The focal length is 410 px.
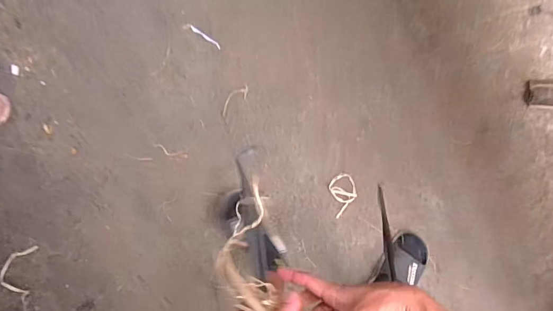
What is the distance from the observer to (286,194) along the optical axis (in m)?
1.188

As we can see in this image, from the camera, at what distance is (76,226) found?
1280mm

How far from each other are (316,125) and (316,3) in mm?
336

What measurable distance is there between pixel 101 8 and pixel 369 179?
0.941m

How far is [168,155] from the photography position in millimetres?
1220

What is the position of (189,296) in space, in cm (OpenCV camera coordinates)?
(-26.7, 43.3, 124.3)

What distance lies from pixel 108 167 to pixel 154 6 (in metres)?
0.507

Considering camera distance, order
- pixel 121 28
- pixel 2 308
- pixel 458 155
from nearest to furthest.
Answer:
pixel 458 155, pixel 121 28, pixel 2 308

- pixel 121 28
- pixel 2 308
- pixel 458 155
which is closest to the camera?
pixel 458 155

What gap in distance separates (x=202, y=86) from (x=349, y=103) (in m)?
0.430

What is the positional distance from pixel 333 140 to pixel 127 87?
0.641m

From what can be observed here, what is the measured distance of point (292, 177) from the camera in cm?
118.1

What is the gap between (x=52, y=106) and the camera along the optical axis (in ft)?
4.177

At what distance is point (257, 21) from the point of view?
1161mm

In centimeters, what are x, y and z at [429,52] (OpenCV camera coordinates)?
(41.0, -27.7, 108.9)

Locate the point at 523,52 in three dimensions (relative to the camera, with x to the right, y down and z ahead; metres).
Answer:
(0.631, -0.265, 1.039)

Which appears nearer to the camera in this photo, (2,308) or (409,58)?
(409,58)

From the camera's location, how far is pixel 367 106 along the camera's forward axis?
1.137 metres

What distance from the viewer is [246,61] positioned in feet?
3.833

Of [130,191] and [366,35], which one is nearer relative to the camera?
[366,35]

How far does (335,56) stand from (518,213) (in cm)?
65.3

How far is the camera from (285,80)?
1146mm

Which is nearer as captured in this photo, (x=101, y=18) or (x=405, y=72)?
(x=405, y=72)
